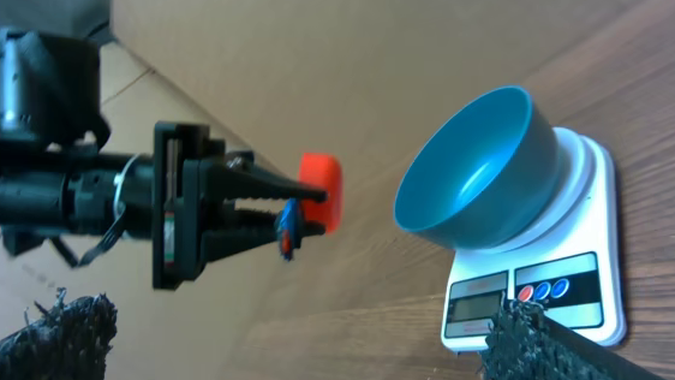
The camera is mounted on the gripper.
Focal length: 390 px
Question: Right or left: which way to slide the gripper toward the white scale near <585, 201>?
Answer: Right.

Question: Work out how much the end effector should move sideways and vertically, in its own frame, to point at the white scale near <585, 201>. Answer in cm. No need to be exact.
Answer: Right by 22 cm, down by 8 cm.

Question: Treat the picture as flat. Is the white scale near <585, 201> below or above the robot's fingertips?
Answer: Above.

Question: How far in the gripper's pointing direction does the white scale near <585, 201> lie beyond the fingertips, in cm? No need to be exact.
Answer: About 20 cm.

